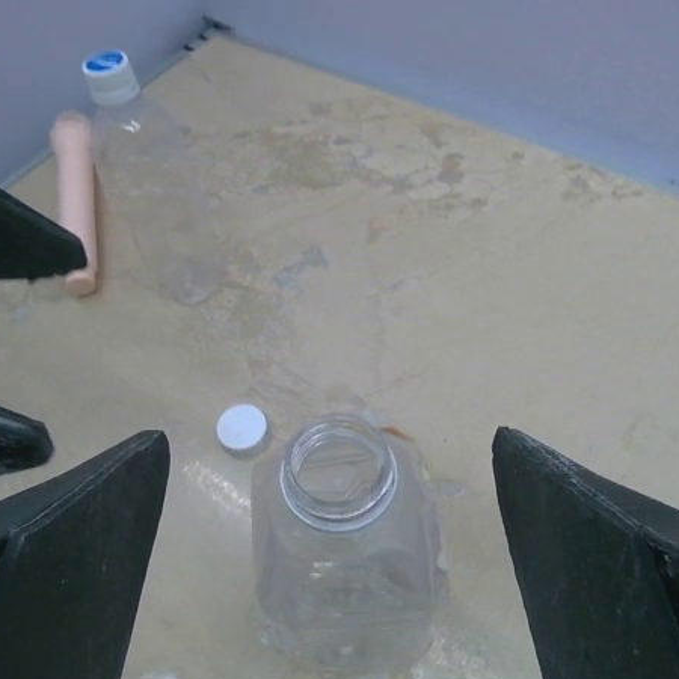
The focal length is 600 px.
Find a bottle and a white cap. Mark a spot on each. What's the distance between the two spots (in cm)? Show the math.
Bottle: at (142, 159), depth ≈ 41.6 cm
White cap: at (112, 79), depth ≈ 36.9 cm
Gap across the image ≈ 3.4 cm
Depth gap = 41.6 - 36.9 = 4.7 cm
Total distance = √(gap across the image² + depth gap²) = √(3.4² + 4.7²) = 5.8 cm
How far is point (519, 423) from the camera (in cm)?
44.5
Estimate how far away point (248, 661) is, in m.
0.37
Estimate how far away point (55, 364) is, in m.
0.51
